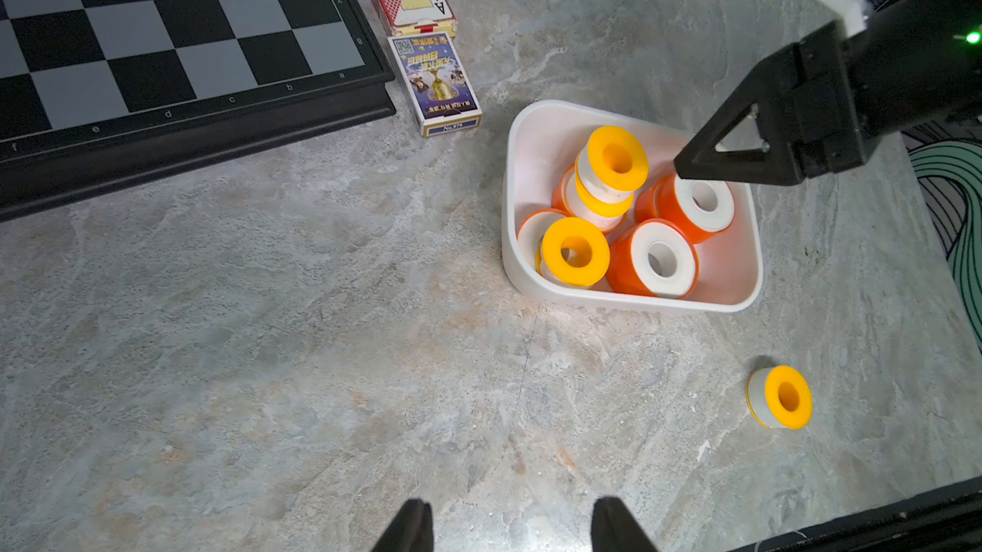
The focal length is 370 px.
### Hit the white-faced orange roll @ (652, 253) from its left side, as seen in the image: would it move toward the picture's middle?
No

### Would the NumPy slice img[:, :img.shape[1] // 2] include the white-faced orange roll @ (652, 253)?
No

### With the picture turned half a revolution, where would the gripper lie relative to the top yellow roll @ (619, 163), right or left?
Right

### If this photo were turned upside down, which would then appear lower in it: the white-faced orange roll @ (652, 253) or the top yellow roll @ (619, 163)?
The top yellow roll

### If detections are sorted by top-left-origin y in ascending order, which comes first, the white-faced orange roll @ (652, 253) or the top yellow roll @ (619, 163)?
The top yellow roll

